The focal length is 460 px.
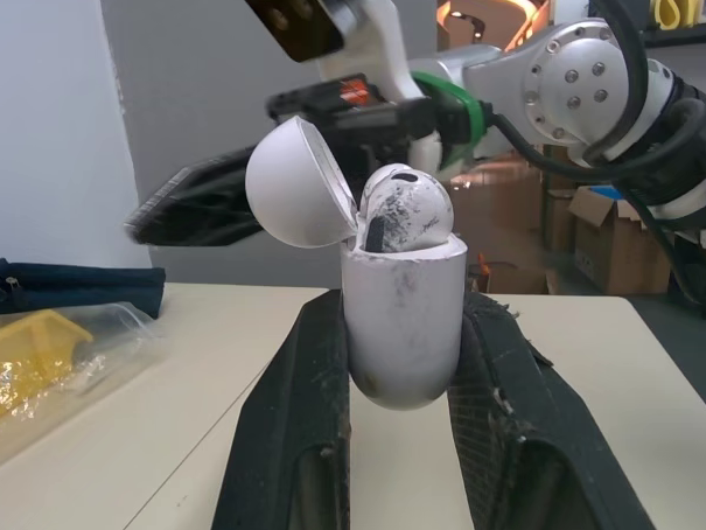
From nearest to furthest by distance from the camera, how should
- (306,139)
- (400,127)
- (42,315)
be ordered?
(306,139), (400,127), (42,315)

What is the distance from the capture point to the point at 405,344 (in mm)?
73

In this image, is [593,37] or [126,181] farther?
[126,181]

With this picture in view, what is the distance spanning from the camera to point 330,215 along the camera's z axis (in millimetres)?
77

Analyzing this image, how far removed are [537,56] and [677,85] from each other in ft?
0.235

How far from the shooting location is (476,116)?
207mm

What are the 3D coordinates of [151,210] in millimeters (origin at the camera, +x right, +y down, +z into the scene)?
(-58, -15, 131)

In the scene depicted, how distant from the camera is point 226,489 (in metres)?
0.056

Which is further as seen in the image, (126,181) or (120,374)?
(126,181)

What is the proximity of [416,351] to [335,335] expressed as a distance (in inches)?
0.53

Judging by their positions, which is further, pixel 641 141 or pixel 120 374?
pixel 120 374

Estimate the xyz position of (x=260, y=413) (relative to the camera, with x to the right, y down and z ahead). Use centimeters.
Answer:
(-1.3, 2.0, 6.3)

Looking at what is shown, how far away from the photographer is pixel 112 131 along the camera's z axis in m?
0.778

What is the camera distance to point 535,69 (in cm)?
22.9

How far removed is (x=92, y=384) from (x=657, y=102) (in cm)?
50.3

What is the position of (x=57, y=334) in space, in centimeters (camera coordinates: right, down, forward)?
(-30.0, 7.1, 46.4)

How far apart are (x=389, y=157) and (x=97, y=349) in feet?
1.389

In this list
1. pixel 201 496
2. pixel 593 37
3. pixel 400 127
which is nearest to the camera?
pixel 400 127

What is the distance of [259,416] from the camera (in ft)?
0.206

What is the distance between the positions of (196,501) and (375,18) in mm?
312

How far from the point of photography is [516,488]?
0.201ft

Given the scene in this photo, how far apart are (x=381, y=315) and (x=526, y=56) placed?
8.29 inches

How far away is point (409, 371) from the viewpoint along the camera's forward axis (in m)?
0.075
